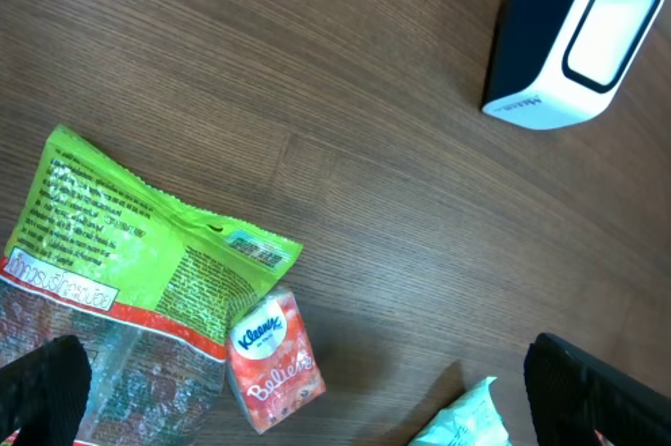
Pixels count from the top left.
**how far do the fingers have to go forward to get to the green plastic snack packet at (133, 270)
(A) 10 cm
(B) 6 cm**
(A) 10 cm

**The gripper needs to line up with the green plastic snack packet at (133, 270); what side-to-side move does that take?
(A) 8 cm to the left
(B) 8 cm to the right**
(A) 8 cm to the left

